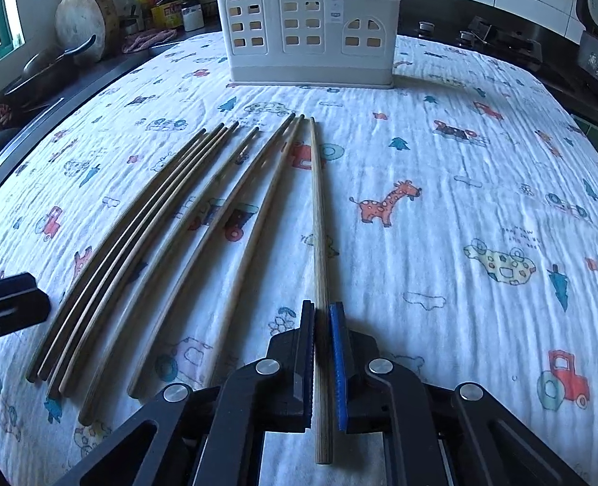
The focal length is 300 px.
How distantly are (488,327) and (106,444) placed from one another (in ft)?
0.515

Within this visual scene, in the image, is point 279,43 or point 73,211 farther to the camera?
point 279,43

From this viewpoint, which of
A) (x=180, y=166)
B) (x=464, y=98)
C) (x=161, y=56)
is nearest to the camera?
(x=180, y=166)

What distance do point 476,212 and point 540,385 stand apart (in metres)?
0.114

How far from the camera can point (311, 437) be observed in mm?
99

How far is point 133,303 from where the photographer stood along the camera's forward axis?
0.451 feet

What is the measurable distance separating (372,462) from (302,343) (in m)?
0.061

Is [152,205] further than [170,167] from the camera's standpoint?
No

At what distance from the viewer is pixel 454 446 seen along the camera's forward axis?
0.056 metres

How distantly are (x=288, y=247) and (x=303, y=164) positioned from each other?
71 millimetres

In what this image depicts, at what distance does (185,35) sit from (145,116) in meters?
0.630

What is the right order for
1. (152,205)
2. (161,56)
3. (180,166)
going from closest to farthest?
(152,205) < (180,166) < (161,56)

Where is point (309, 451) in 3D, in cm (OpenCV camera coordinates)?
(0.3, 8.2, 9.5)

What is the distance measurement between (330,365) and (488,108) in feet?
1.056

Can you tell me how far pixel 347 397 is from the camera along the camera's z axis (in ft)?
0.236

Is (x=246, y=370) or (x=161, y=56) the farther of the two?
(x=161, y=56)

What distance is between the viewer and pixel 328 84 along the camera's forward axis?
0.931ft

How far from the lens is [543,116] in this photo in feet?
0.859

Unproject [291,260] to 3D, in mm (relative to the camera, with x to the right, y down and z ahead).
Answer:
(-4, 9, 152)

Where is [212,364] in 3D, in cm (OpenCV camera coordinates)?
(-3.8, 5.3, 11.8)

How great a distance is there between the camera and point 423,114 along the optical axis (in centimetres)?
24.2

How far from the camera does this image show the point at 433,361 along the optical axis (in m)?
0.114

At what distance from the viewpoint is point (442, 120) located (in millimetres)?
237
